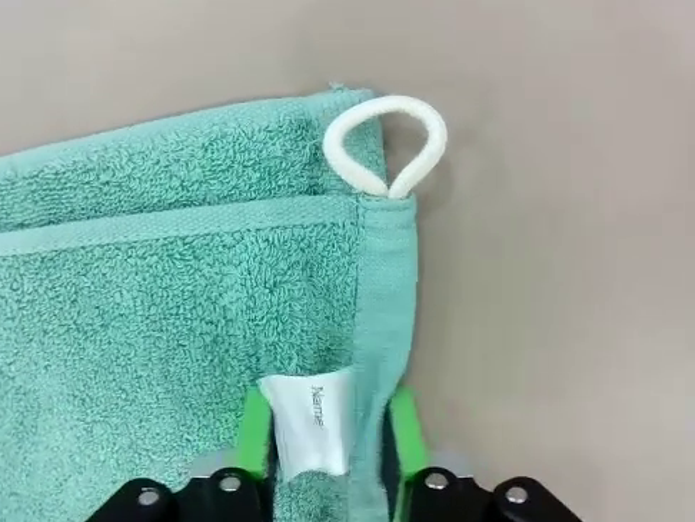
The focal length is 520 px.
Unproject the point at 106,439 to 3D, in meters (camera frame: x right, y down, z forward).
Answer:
(-0.078, 0.059, 0.150)

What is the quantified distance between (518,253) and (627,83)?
6.4 cm

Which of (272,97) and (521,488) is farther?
(272,97)

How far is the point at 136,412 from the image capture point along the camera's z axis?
0.481 feet

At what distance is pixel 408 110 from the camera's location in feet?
0.434

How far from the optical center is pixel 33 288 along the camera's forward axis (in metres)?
0.144

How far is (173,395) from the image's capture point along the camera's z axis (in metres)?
0.143

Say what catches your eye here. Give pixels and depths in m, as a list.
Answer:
- small white label [312, 422]: 0.132 m

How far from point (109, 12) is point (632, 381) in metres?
0.206

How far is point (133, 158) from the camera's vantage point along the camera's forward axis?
13.9 centimetres

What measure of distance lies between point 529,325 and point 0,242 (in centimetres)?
17.0

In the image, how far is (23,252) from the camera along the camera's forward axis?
142 mm

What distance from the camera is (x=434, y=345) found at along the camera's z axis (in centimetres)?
15.2

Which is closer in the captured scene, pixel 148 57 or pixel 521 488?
pixel 521 488

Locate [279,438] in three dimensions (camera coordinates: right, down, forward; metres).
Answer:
(-0.018, 0.047, 0.133)

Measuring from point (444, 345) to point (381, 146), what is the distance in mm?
61

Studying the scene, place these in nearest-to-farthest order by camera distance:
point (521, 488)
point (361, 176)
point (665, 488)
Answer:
point (521, 488)
point (361, 176)
point (665, 488)

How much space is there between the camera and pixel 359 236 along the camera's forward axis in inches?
5.45
